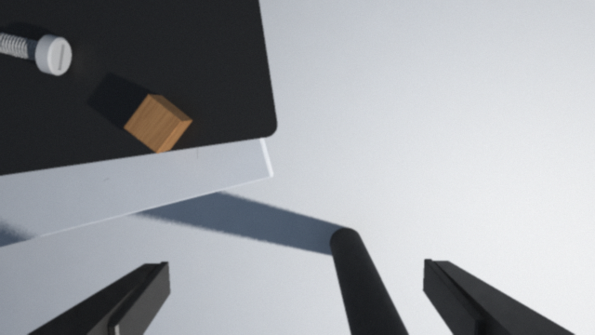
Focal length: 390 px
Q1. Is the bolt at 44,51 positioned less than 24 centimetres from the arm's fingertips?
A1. no

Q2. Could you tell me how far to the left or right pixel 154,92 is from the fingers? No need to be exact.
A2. left 15 centimetres

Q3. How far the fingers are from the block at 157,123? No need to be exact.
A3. 31 centimetres

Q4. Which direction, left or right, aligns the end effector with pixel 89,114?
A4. left

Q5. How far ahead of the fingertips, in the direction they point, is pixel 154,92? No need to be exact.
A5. 32 centimetres

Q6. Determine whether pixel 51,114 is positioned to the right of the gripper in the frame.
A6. no

